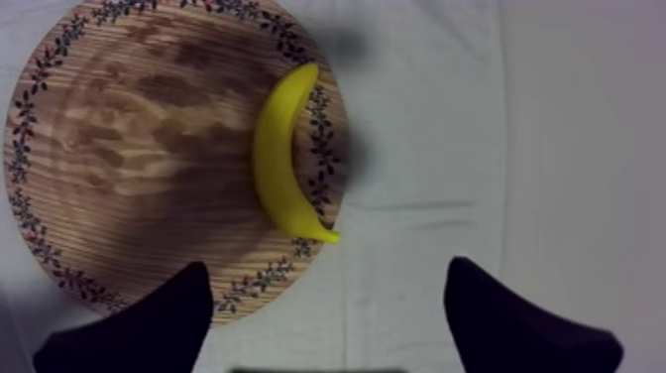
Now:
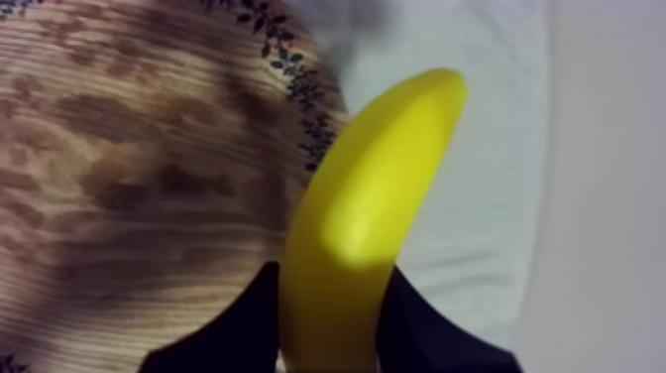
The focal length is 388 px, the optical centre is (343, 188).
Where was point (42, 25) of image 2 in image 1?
[128, 29]
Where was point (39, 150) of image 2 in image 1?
[123, 112]
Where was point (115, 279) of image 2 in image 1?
[173, 204]
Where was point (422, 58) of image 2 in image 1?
[390, 48]
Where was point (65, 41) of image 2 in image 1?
[145, 40]
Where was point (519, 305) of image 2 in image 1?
[497, 250]
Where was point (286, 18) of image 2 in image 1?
[292, 24]
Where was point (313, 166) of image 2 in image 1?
[315, 122]
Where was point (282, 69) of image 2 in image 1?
[291, 58]
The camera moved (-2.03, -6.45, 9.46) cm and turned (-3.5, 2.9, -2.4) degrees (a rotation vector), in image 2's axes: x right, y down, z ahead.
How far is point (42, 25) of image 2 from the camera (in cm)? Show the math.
Same point in image 1: (128, 29)
Lens distortion: too large to triangulate
Depth ~ 14.8 cm
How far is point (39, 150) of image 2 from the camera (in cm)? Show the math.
Same point in image 1: (123, 112)
Lens distortion: too large to triangulate
Depth ~ 16.4 cm
